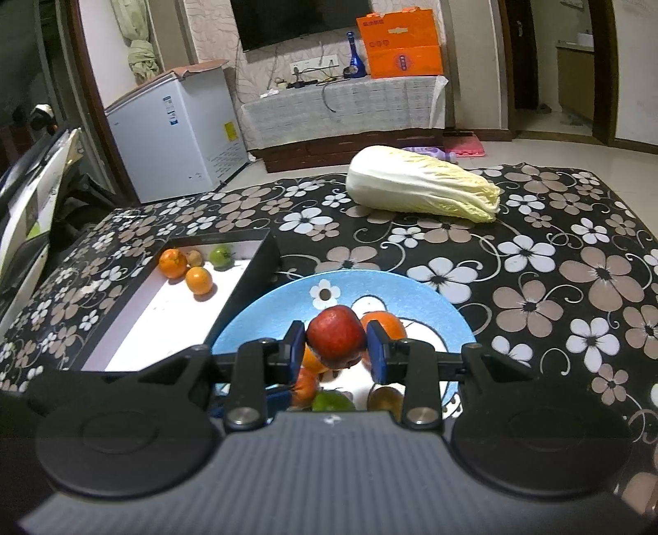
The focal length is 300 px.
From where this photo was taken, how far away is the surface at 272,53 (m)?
approximately 1.812 m

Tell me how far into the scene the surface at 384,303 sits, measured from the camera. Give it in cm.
approximately 26.2 cm

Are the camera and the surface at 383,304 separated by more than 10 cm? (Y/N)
Y

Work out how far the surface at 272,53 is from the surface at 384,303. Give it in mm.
approximately 2188 mm

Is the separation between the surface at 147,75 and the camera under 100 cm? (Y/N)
N

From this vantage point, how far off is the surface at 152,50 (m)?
approximately 1.780 m

